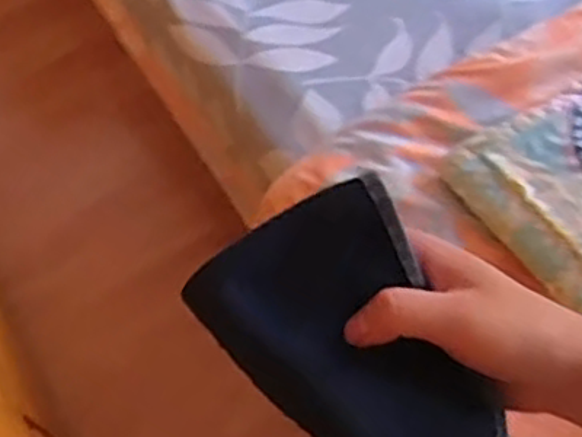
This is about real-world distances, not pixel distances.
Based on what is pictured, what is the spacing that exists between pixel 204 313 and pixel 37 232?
1.506 meters

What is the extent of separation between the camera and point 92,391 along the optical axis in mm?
1555

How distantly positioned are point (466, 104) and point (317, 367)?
0.811 metres

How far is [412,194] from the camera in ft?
3.496

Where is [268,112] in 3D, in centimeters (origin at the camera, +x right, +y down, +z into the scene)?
(-3.1, -14.7, 123.4)

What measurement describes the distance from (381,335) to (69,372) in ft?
4.271

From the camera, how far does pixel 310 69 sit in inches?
49.56

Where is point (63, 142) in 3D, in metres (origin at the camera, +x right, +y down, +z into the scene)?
(-0.505, -0.169, 1.957)

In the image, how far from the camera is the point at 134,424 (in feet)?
5.060

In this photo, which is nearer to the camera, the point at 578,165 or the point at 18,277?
the point at 578,165

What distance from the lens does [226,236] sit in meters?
1.674

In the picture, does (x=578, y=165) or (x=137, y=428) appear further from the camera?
(x=137, y=428)

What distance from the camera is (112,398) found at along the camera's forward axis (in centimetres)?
155.2

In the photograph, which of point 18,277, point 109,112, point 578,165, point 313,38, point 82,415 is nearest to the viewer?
point 578,165

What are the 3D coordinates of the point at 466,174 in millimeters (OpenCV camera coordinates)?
(209, -52, 1047)

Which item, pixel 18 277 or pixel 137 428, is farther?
pixel 18 277

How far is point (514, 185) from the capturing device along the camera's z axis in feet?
3.328

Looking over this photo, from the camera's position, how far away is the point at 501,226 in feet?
3.351

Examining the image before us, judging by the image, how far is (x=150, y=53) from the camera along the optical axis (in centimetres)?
150.9

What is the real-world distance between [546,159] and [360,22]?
39.5 centimetres

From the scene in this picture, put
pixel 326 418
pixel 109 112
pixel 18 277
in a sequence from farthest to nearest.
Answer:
pixel 109 112 > pixel 18 277 > pixel 326 418

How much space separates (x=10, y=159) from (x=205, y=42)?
844 mm

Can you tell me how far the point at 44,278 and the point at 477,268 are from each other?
141.8 cm
